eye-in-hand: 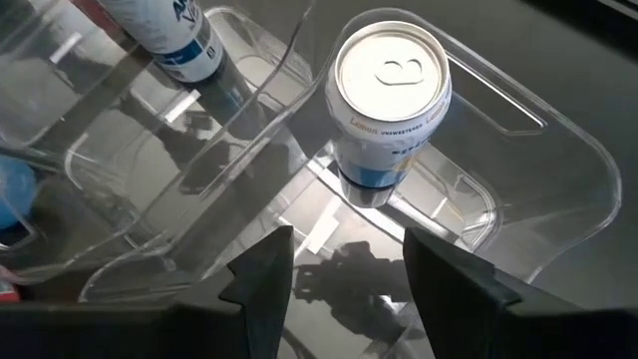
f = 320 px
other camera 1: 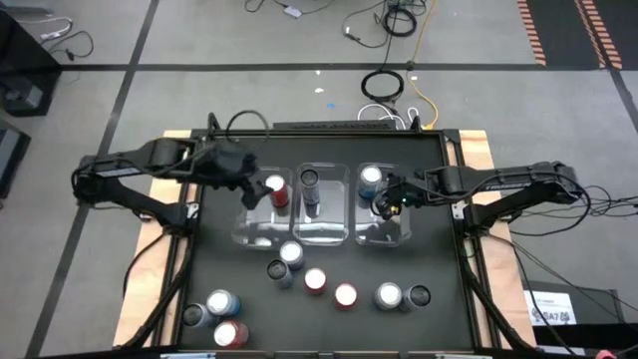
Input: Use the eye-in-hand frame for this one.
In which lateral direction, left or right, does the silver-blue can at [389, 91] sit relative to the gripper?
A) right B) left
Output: A
